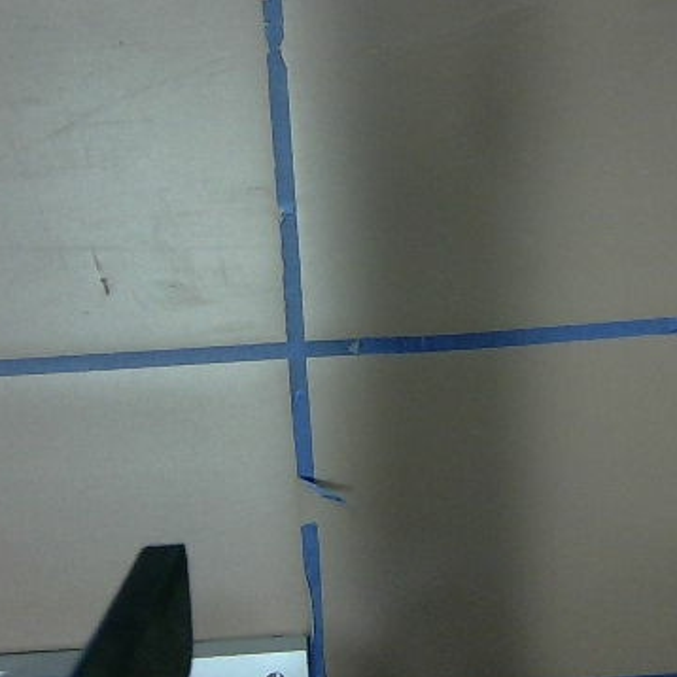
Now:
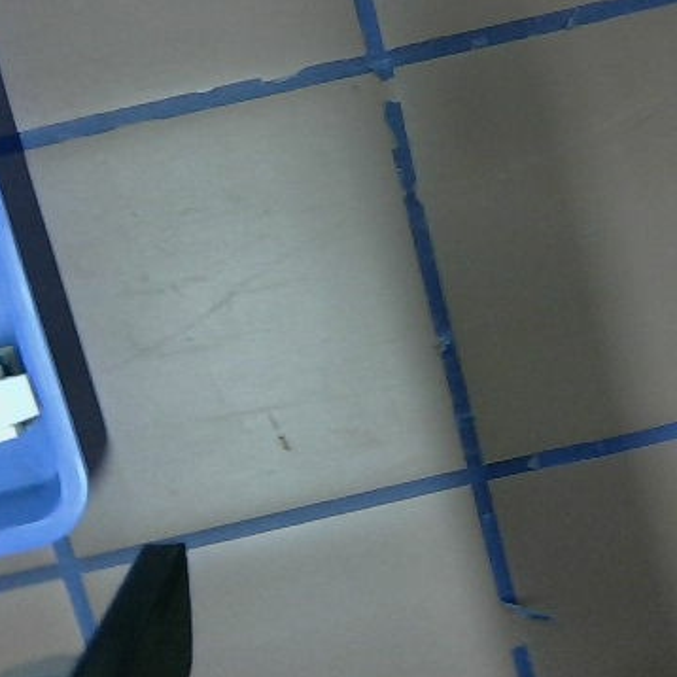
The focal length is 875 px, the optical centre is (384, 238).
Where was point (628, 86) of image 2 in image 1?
out of view
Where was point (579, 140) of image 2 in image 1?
[454, 29]
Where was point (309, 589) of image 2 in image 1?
[112, 436]
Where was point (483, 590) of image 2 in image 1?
[286, 465]
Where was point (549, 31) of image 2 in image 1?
out of view
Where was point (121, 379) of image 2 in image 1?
out of view
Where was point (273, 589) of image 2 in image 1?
[75, 430]
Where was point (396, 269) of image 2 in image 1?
[246, 128]
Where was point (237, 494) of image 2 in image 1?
[51, 329]
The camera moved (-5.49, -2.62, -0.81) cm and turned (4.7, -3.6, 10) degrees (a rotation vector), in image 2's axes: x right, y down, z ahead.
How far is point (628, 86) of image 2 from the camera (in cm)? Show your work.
In image 1: out of view, so can't triangulate
Depth by eye ≈ 46.2 cm
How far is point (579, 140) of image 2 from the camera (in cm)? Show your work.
In image 1: (454, 29)
Lens distortion: small
Without the rotation = (454, 29) rotated by (-4.7, 3.6, -10) degrees = (477, 89)
Disparity in x = 477 - 579 = -102 px
Pixels from centre = 477 - 384 = 93 px
Depth = (focal length * move right - pixels from centre * move ahead) / disparity = (875 * (-5.49) - 93 * (-0.81)) / (-102) = (-4803.75 - (-75.33)) / (-102) = -4728.42 / (-102) = 46.4 cm
